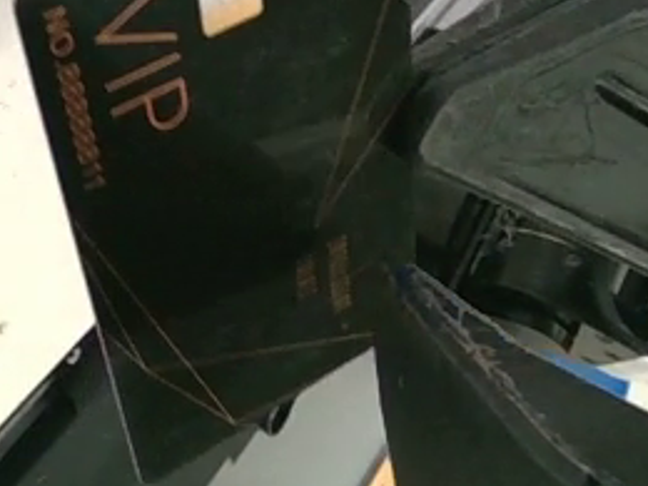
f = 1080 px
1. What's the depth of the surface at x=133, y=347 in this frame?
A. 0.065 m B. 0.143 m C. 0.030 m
B
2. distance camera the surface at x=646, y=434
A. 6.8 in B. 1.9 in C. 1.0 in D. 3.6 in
D
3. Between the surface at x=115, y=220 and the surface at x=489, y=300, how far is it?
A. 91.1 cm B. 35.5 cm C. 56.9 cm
B
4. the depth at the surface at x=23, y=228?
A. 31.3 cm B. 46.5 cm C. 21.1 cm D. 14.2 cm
A
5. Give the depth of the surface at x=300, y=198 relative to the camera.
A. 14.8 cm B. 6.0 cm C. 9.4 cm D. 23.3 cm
A
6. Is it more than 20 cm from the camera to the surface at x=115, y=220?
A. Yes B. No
B
